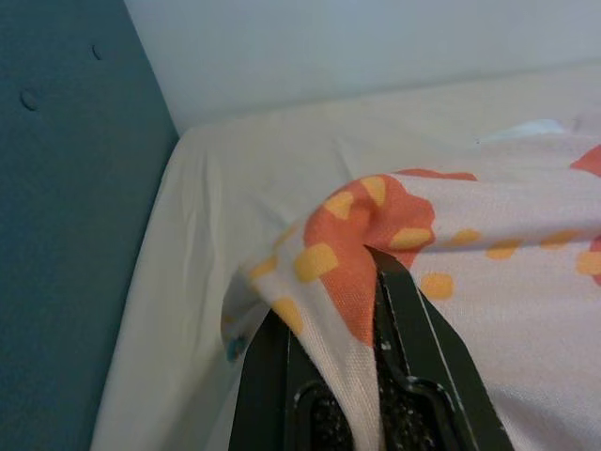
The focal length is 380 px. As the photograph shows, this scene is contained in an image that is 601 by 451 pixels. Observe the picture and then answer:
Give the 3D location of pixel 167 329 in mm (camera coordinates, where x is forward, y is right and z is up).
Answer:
(504, -176, -136)

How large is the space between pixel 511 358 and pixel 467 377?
1.32 inches

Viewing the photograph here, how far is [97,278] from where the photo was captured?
0.497 metres

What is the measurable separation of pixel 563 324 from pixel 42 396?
1.450 ft

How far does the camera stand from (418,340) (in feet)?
0.219

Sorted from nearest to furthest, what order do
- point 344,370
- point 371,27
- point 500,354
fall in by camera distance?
point 344,370
point 500,354
point 371,27

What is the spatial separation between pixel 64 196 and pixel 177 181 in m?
0.305

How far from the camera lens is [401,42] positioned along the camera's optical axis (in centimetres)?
86.7

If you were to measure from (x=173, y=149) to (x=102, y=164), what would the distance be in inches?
12.76

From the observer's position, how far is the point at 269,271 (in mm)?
80

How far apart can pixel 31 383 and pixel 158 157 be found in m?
0.511

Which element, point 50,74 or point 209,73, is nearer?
point 50,74

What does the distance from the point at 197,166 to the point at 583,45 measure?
925 mm

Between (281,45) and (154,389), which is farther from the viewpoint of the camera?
(281,45)

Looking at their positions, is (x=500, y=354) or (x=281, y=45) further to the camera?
(x=281, y=45)

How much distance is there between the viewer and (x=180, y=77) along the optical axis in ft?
2.822

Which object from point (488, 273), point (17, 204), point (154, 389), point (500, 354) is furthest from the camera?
point (154, 389)

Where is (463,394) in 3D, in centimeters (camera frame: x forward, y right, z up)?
(6.0, 2.5, -2.6)

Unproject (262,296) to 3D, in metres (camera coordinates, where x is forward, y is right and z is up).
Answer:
(0.078, -0.008, -0.014)

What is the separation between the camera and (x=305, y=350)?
6.6 cm

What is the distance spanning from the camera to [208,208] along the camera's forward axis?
2.218ft

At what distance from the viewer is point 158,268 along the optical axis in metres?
0.589

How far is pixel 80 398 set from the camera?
424mm
